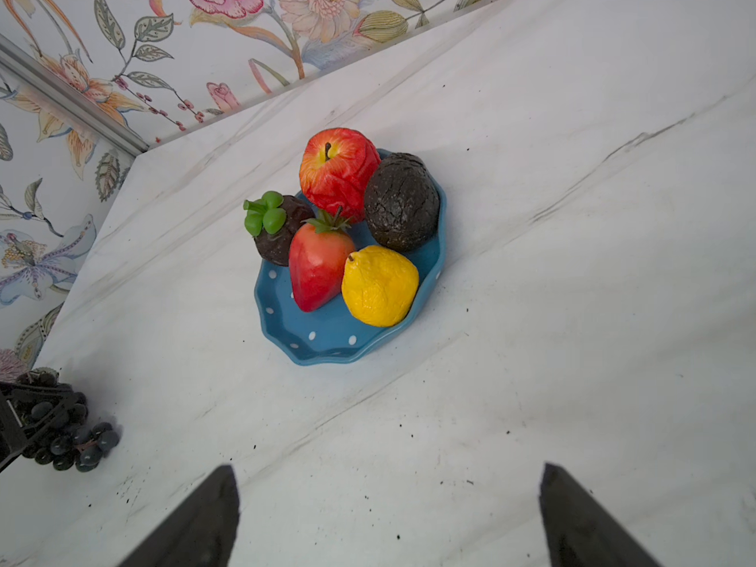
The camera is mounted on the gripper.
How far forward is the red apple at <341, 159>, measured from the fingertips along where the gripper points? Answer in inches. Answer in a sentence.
Counting only the direction the gripper points, the red apple at <341, 159> is ahead of the jaw tips by 10.0 inches.
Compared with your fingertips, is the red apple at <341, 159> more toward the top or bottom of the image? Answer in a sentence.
The red apple at <341, 159> is nearer the top of the image than the fingertips.
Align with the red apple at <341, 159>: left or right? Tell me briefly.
The red apple at <341, 159> lies to the gripper's left.
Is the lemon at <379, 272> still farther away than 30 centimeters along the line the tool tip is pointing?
No.
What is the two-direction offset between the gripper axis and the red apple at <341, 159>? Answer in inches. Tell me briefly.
You'd move 1.6 inches to the left and 1.1 inches up.
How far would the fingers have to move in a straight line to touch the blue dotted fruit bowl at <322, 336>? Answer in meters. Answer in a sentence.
Measured at the fingertips, my distance to the blue dotted fruit bowl at <322, 336> is 0.241 meters.
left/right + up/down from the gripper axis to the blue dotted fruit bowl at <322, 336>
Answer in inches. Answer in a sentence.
The gripper should go 2.3 inches to the left and 4.0 inches down.
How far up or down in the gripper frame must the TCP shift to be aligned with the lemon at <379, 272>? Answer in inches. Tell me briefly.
You'd move 1.2 inches down.
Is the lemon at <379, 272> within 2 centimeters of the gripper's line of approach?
No.
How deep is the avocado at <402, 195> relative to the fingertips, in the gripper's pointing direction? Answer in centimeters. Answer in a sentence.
The forward distance from the fingertips along the tool axis to the avocado at <402, 195> is 20.8 centimeters.
